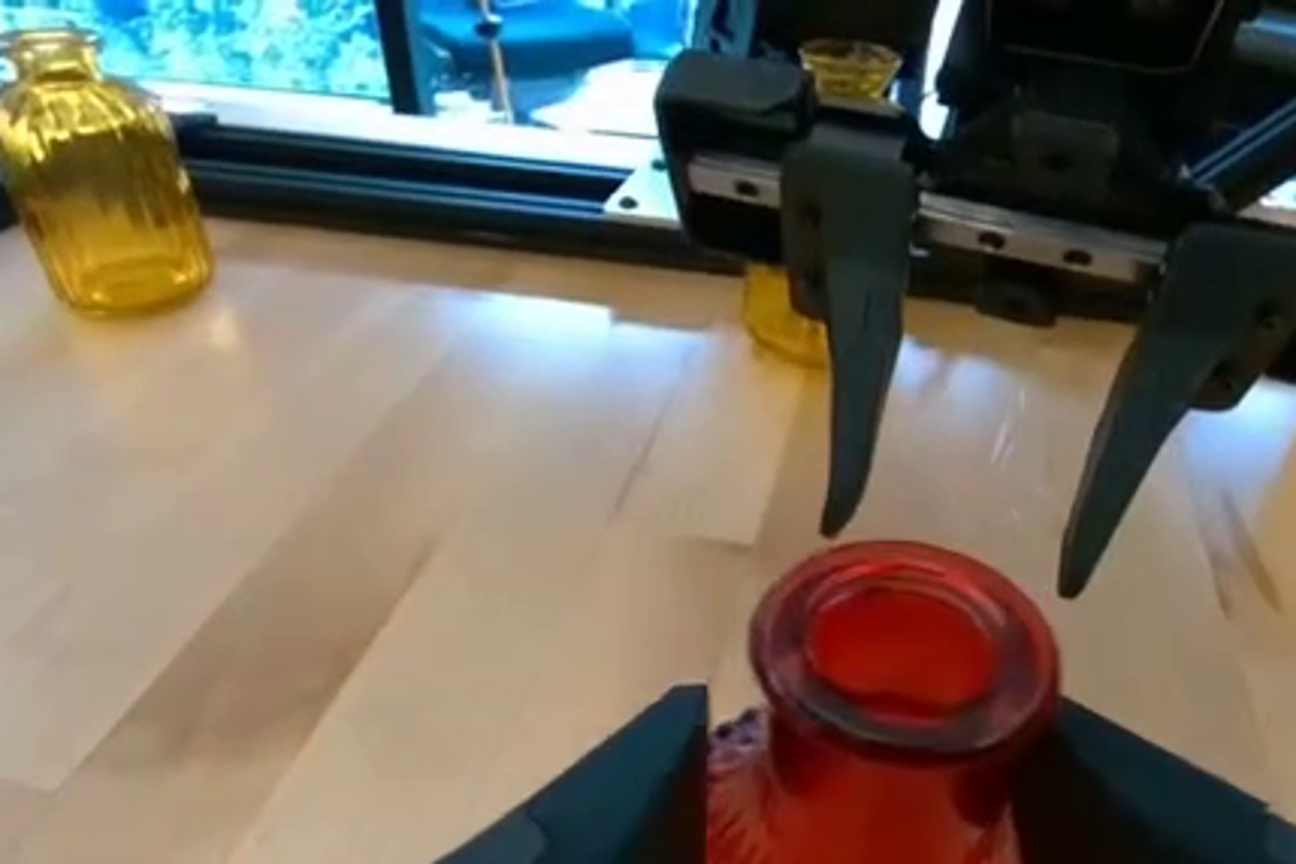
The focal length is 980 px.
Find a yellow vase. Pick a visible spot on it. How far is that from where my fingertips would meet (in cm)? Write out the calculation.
Where the fingertips would meet: at (854, 724), depth ≈ 11.0 cm
Yellow vase: at (74, 125), depth ≈ 35.6 cm
Ahead = object depth - fingertip depth = 35.6 - 11.0 = 24.6 cm
Right of the fingertips ≈ -26.4 cm
Down from the fingertips ≈ -17.7 cm
Distance = √(ahead² + right² + down²) = √(24.6² + (-26.4)² + (-17.7)²) = 40.2 cm
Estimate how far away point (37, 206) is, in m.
0.366
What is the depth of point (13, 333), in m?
0.378
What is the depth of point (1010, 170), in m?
0.215
